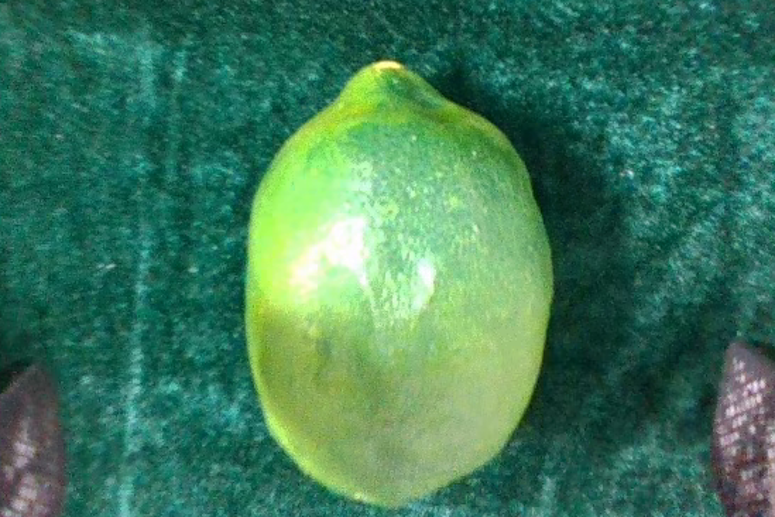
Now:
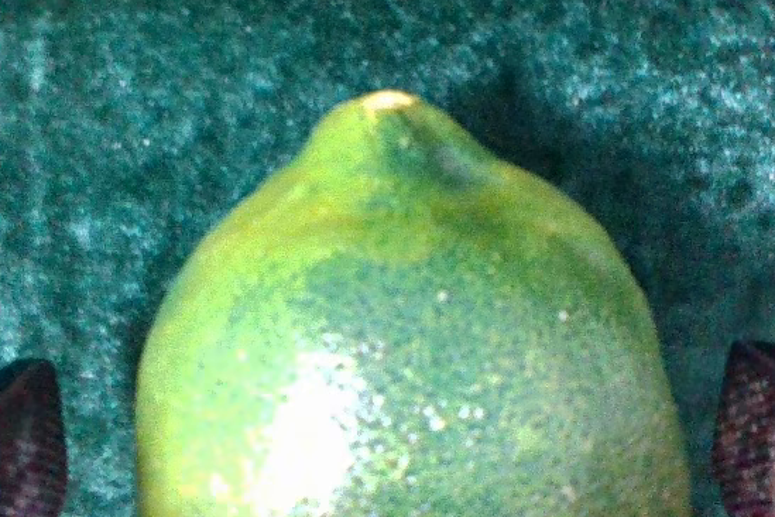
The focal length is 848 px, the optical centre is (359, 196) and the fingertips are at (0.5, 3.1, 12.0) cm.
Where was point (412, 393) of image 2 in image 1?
[400, 180]
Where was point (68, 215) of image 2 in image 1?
[190, 161]
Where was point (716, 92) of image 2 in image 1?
[579, 80]
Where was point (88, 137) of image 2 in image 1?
[205, 111]
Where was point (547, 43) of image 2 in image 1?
[479, 51]
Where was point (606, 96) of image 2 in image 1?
[515, 83]
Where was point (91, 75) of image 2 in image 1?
[211, 72]
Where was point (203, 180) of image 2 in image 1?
[274, 137]
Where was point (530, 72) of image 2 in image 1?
[470, 69]
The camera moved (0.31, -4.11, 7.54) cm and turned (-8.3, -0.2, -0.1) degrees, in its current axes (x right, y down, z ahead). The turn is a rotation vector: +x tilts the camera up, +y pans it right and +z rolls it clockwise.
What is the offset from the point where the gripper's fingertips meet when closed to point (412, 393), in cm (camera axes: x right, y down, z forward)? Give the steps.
Same point in image 1: (400, 180)
Lens distortion: small
Corrected for the turn = (400, 180) rotated by (8.3, 0.2, 0.1) degrees = (404, 56)
Parallax in y = 56 - 393 = -337 px
Pixels from centre = 56 - 196 = -140 px
Depth = (focal length * move down - pixels from centre * move ahead) / parallax = (848 * (-4.11) - (-140) * 7.54) / (-337) = (-3485.28 - (-1055.6)) / (-337) = -2429.68 / (-337) = 7.2 cm
Right of the camera = (x - centre x) * depth / focal length = (412 - 359) * 7.2 / 848 = 0.5 cm
Down from the camera = (y - centre y) * depth / focal length = (393 - 196) * 7.2 / 848 = 1.7 cm
Offset = (right, down, depth) - fingertips = (0.5, 1.7, 7.2) - (0.5, 3.1, 12.0) = (0.0, -1.4, -4.8) cm
Is that point where the fingertips would close? no
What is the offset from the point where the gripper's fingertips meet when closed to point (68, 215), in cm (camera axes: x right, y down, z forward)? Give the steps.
Same point in image 1: (190, 161)
Lens distortion: small
Corrected for the turn = (190, 161) rotated by (8.3, 0.2, 0.1) degrees = (190, 36)
Parallax in y = 36 - 215 = -179 px
Pixels from centre = 36 - 196 = -160 px
Depth = (focal length * move down - pixels from centre * move ahead) / parallax = (848 * (-4.11) - (-160) * 7.54) / (-179) = (-3485.28 - (-1206.4)) / (-179) = -2278.88 / (-179) = 12.7 cm
Right of the camera = (x - centre x) * depth / focal length = (68 - 359) * 12.7 / 848 = -4.4 cm
Down from the camera = (y - centre y) * depth / focal length = (215 - 196) * 12.7 / 848 = 0.3 cm
Offset = (right, down, depth) - fingertips = (-4.4, 0.3, 12.7) - (0.5, 3.1, 12.0) = (-4.9, -2.8, 0.7) cm
Is that point where the fingertips would close? no
